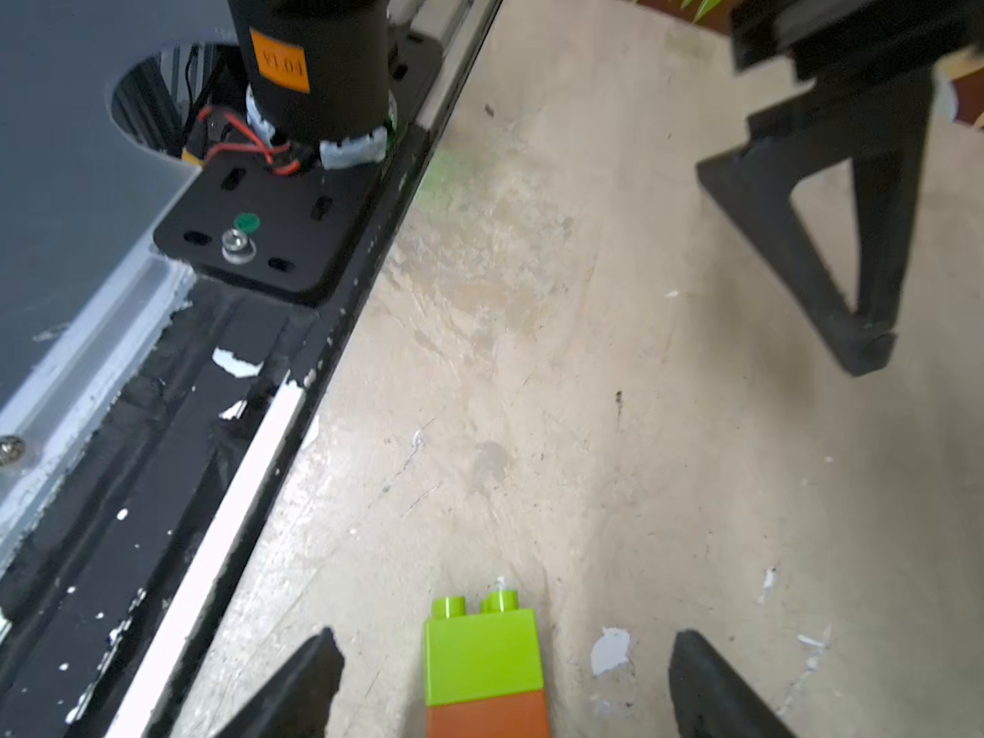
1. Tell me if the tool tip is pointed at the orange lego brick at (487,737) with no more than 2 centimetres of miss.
No.
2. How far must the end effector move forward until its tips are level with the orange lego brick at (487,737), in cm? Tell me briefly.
About 0.7 centimetres, forward only.
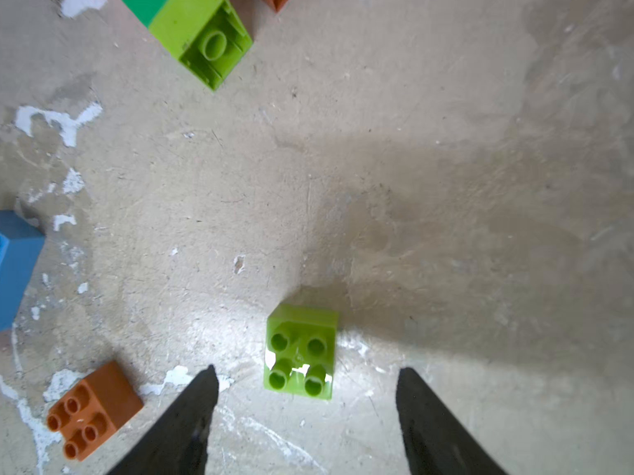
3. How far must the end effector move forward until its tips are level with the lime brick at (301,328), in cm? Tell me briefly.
About 2.9 centimetres, forward only.
